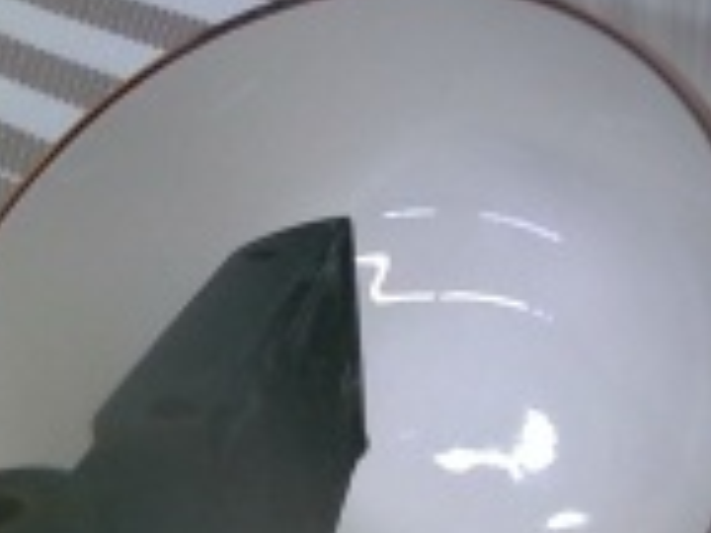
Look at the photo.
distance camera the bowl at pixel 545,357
Around 19.0 centimeters.
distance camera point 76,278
Around 16.5 centimeters.
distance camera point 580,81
Around 14.2 centimeters.
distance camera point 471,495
Around 18.6 centimeters.
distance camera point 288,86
Around 16.8 centimeters.
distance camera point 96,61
Around 29.8 centimeters.
